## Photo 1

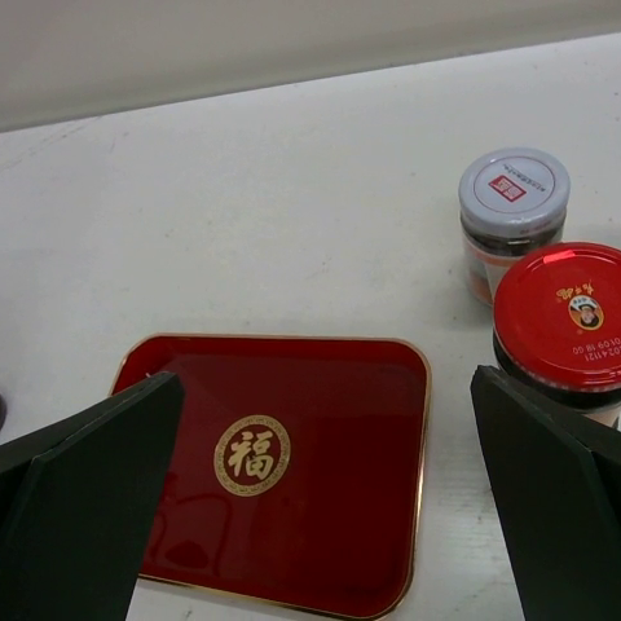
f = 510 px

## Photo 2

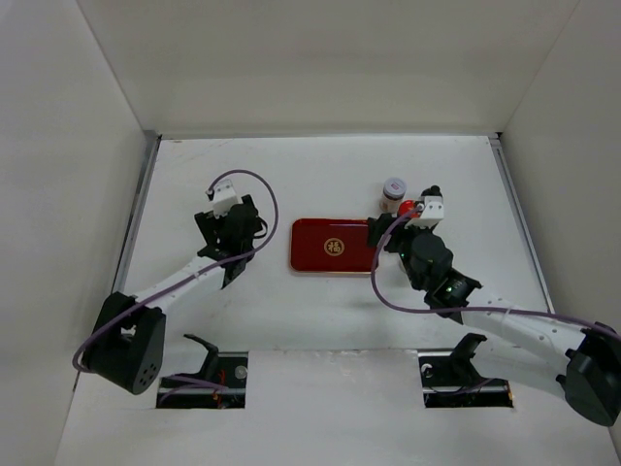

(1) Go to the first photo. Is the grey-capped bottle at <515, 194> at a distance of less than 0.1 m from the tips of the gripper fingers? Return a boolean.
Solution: false
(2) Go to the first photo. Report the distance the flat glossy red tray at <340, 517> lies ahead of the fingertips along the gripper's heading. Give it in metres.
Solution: About 0.023 m along the axis.
